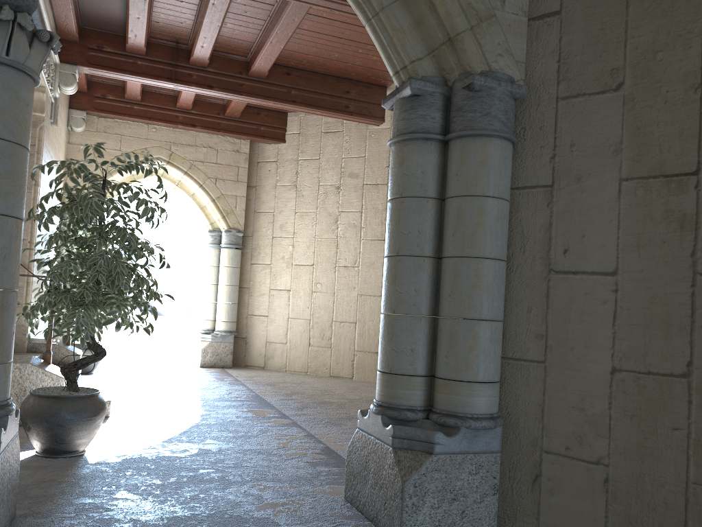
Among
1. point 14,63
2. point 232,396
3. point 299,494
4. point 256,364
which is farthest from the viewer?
point 256,364

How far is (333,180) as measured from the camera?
756 centimetres

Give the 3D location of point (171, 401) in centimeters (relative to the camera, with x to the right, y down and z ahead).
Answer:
(-147, 89, 495)

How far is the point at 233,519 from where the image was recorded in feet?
7.66

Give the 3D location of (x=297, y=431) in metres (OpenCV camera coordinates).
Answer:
(-0.35, 0.93, 4.04)

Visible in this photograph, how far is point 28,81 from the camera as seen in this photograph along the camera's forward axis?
1.95 meters

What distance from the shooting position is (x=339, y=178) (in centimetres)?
753

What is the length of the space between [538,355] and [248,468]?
1579 mm

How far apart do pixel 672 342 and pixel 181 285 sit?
8183 millimetres

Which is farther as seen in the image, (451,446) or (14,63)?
(451,446)

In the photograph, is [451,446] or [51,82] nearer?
[451,446]

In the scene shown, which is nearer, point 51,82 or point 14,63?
point 14,63

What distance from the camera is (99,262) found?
2995 mm

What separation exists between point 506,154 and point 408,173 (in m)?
0.38

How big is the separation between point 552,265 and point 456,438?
2.47 ft

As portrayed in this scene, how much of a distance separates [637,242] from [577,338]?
40 centimetres

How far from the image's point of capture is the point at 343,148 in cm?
753

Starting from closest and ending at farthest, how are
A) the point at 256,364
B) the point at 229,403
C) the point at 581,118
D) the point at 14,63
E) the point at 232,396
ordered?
the point at 14,63
the point at 581,118
the point at 229,403
the point at 232,396
the point at 256,364

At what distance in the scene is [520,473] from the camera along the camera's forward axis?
2.35 m

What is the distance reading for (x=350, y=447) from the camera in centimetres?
265

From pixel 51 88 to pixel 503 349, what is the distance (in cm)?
466

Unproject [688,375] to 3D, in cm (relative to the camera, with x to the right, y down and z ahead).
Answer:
(111, 27, 200)

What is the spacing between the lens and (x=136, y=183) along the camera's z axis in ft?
24.7
